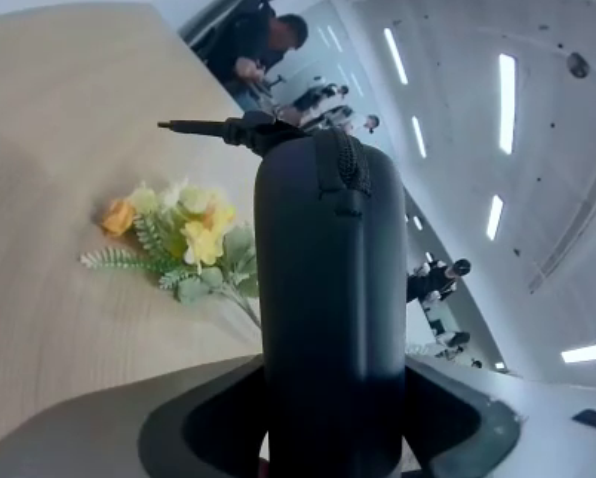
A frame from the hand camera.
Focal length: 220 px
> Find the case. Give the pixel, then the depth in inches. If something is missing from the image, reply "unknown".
(328, 316), 3.1in
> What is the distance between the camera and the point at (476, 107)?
115.8in.
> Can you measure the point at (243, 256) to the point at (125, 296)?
Best guess: 5.5in.
